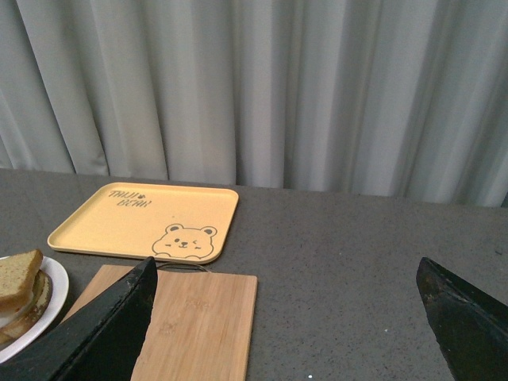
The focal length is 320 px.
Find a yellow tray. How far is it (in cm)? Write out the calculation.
Position in the image: (173, 224)
Edges: (70, 216), (228, 227)
Apparent size = sqrt((228 - 70)**2 + (227 - 216)**2) = 158 px
Real size ~ 30.7 cm
Depth = focal length * real size / apparent size = 320 * 30.7 / 158 = 62.2 cm
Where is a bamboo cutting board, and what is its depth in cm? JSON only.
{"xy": [198, 333], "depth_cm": 37.5}
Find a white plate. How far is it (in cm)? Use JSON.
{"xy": [50, 266], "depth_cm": 45.9}
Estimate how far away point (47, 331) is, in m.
0.395
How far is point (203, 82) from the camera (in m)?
0.607
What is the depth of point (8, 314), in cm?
36.8
